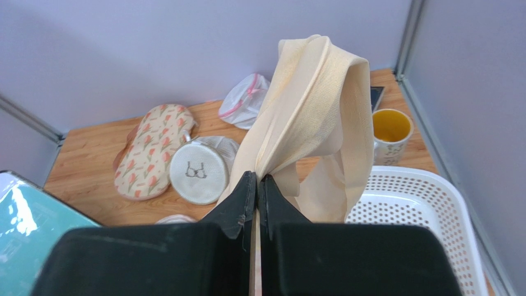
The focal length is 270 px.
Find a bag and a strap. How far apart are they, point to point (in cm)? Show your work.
Bag: at (240, 107), depth ≈ 74.1 cm
Strap: at (130, 137), depth ≈ 83.9 cm
Difference in the image plane ≈ 36.5 cm
Depth difference = 83.9 - 74.1 = 9.8 cm
Distance = √(difference in the image plane² + depth difference²) = √(36.5² + 9.8²) = 37.8 cm
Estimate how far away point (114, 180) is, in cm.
73.0
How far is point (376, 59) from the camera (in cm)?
78.2
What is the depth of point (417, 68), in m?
0.716
